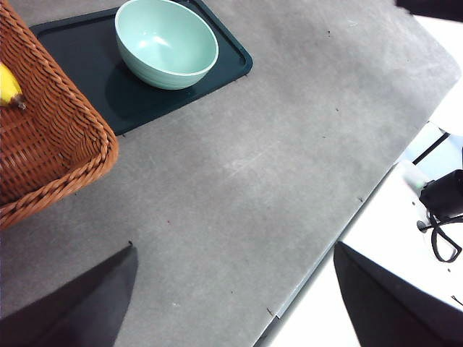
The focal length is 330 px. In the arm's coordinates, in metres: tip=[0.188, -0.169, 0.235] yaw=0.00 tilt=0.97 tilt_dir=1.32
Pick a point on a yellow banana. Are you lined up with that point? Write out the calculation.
Yellow banana: at (11, 97)
Going straight down, the gripper lands at: (157, 331)
Gap right in the picture ≈ -0.158 m
Gap up in the picture ≈ 0.175 m
Picture right, in the arm's axes = (cos(yaw), sin(yaw)) = (cos(0.00), sin(0.00)) = (1.000, 0.000)
Picture up, in the arm's axes = (-sin(yaw), cos(yaw)) = (0.000, 1.000)
Move = gap right · picture right + gap up · picture up = -0.158 · (1.000, 0.000) + 0.175 · (0.000, 1.000) = (-0.158, 0.175) m
Target = tip + move = (0.188, -0.169) + (-0.158, 0.175) = (0.030, 0.006) m
Distance to move = √((-0.158)² + 0.175²) = 0.236 m
Lined up (within 0.02 m)? 0.236 ≥ 0.02, so no
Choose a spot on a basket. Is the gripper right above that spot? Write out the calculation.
Basket: at (58, 146)
Going straight down, the gripper lands at: (157, 331)
Gap right in the picture ≈ -0.118 m
Gap up in the picture ≈ 0.156 m
Picture right, in the arm's axes = (cos(yaw), sin(yaw)) = (cos(0.00), sin(0.00)) = (1.000, 0.000)
Picture up, in the arm's axes = (-sin(yaw), cos(yaw)) = (0.000, 1.000)
Move = gap right · picture right + gap up · picture up = -0.118 · (1.000, 0.000) + 0.156 · (0.000, 1.000) = (-0.118, 0.156) m
Target = tip + move = (0.188, -0.169) + (-0.118, 0.156) = (0.070, -0.013) m
Distance to move = √((-0.118)² + 0.156²) = 0.196 m
Lined up (within 0.02 m)? 0.196 ≥ 0.02, so no
